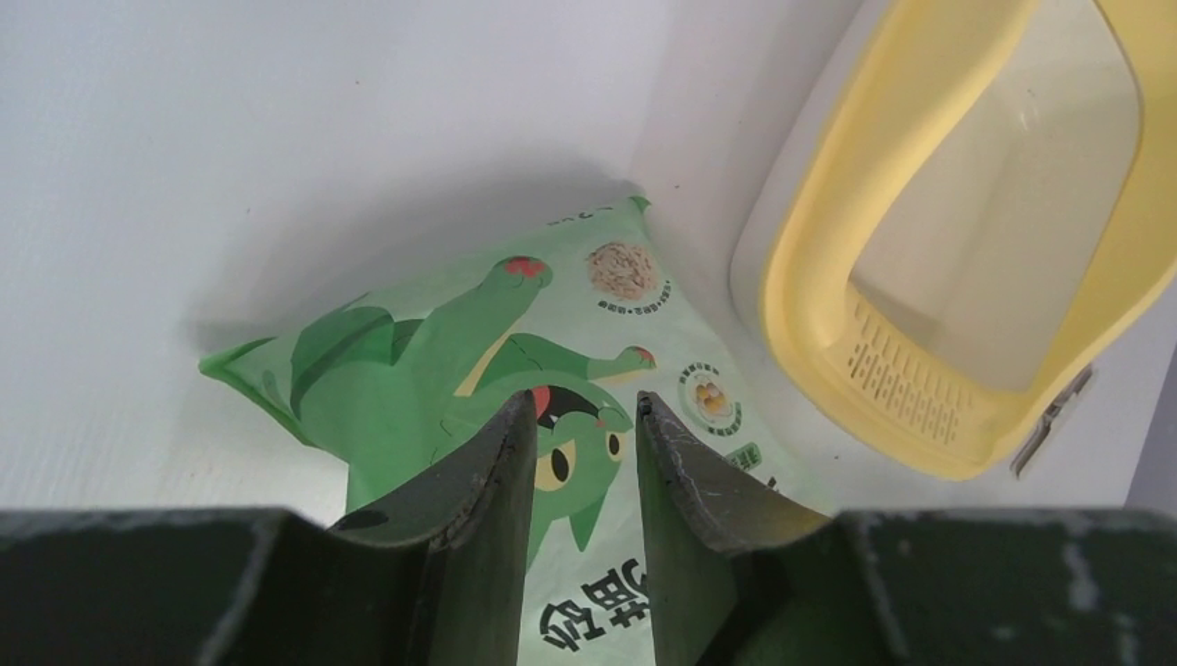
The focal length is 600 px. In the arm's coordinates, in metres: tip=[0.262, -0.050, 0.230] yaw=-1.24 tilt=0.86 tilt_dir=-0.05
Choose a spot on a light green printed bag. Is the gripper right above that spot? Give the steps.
Light green printed bag: pixel (557, 315)
Going straight down, the gripper lands at: (474, 349)
Error right in the image ~ 0.039 m
Error up in the image ~ 0.014 m
Image right, in the arm's axes = (cos(yaw), sin(yaw)) = (cos(-1.24), sin(-1.24)) = (0.325, -0.946)
Image up, in the arm's axes = (-sin(yaw), cos(yaw)) = (0.946, 0.325)
Move = error right * image right + error up * image up = 0.039 * (0.325, -0.946) + 0.014 * (0.946, 0.325) = (0.026, -0.032) m
New position = tip + move = (0.262, -0.050) + (0.026, -0.032) = (0.288, -0.082) m
Length of the move = sqrt(0.026**2 + (-0.032)**2) = 0.041 m
Lined up (within 0.02 m)? 0.041 >= 0.02, so no
